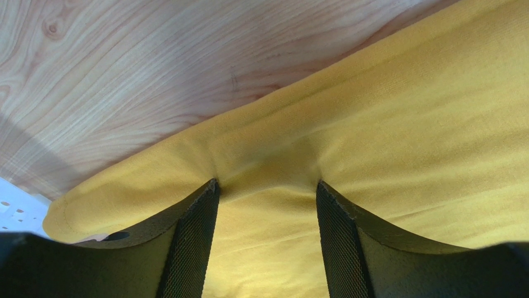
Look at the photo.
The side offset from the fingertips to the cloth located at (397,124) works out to 5.6 cm to the right.
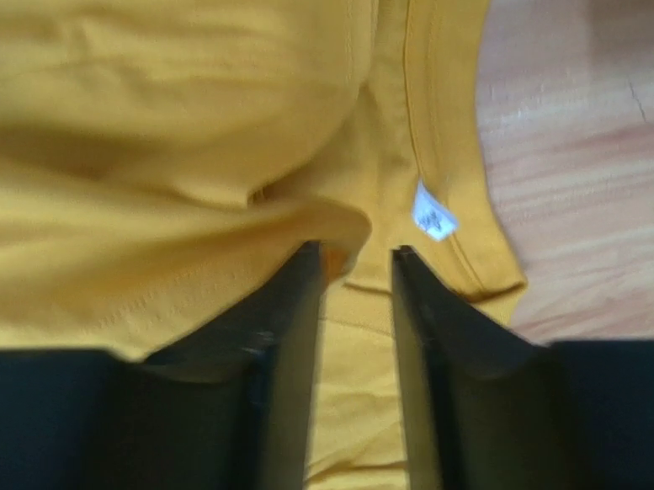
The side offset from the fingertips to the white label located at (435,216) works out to 2.7 cm to the right.
